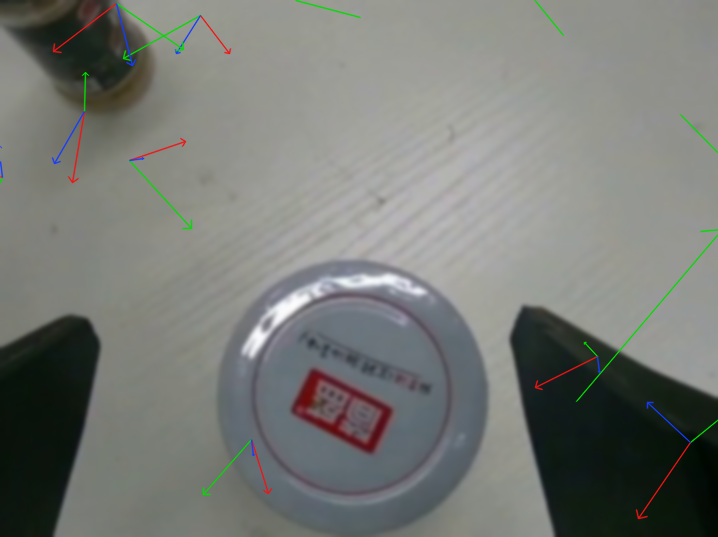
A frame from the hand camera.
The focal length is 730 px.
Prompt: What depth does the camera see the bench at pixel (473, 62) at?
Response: It's 11.2 inches away.

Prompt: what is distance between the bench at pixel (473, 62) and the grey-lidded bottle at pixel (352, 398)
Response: Roughly 6.5 inches in a straight line.

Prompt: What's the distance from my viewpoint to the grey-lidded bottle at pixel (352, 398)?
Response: It's roughly 6.7 inches from the lens.

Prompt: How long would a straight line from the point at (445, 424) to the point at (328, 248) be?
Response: I get 4.4 inches.

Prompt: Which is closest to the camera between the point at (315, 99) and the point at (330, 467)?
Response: Closer: the point at (330, 467)

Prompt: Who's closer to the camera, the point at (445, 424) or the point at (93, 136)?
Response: The nearer one is the point at (445, 424).

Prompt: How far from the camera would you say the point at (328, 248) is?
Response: It's about 10.6 inches away.

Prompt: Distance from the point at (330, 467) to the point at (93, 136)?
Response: Just about 7.0 inches.

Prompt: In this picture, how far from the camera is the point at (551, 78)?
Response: It's about 11.1 inches away.

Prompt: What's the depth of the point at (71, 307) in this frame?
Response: The point at (71, 307) sits about 10.5 inches away.

